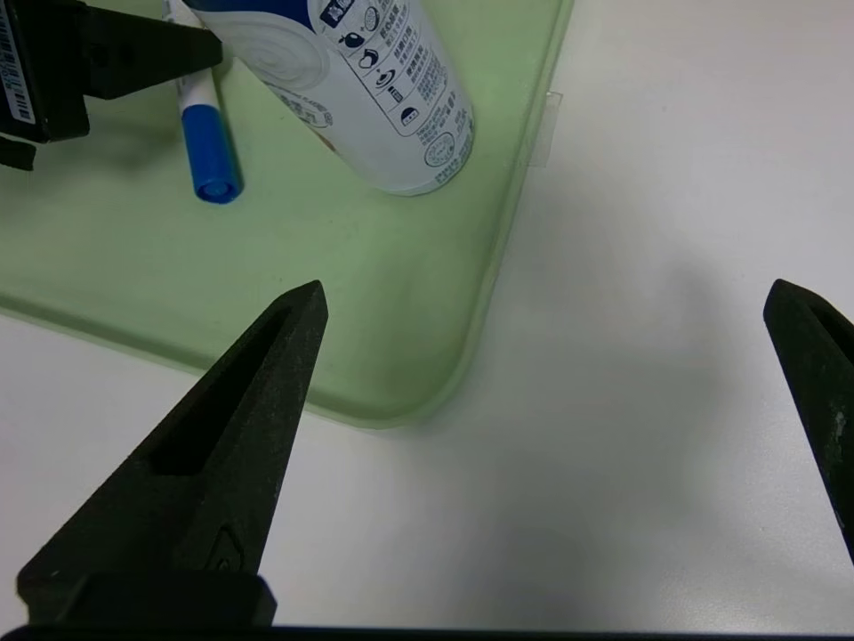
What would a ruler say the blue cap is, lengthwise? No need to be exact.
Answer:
It's about 4 cm long.
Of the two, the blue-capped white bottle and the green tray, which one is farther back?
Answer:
The green tray is deeper.
